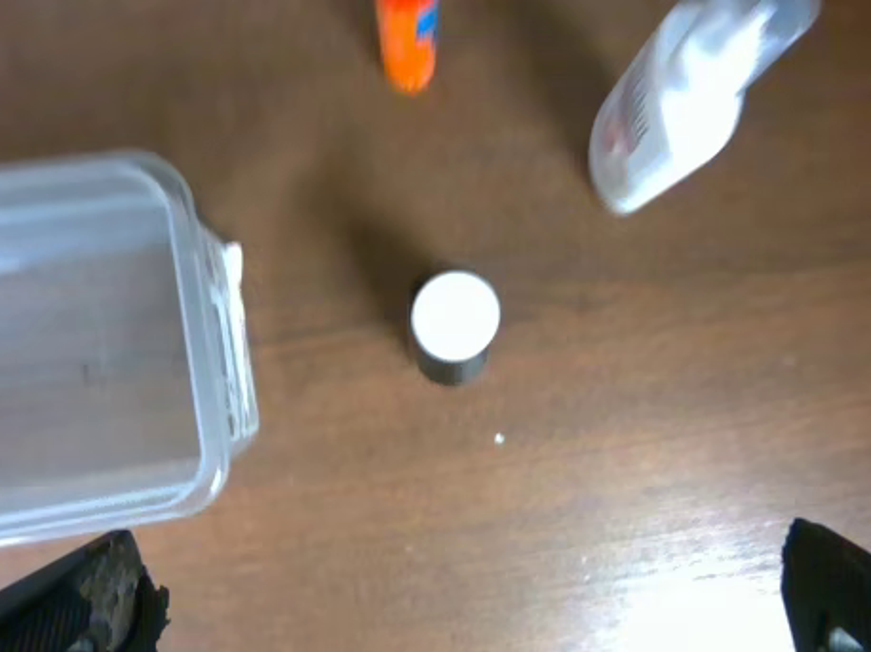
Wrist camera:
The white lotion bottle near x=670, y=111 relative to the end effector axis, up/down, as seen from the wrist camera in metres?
0.054 m up
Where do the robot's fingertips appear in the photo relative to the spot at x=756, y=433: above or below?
Below
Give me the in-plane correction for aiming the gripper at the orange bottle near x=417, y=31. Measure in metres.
0.011 m to the left, then 0.083 m up
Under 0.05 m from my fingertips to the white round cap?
No
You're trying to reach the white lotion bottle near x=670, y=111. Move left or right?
Right
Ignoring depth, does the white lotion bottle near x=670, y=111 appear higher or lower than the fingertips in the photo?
Higher
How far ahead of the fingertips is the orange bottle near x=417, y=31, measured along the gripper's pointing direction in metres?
0.230 m
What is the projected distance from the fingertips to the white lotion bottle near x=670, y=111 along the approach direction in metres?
0.176 m
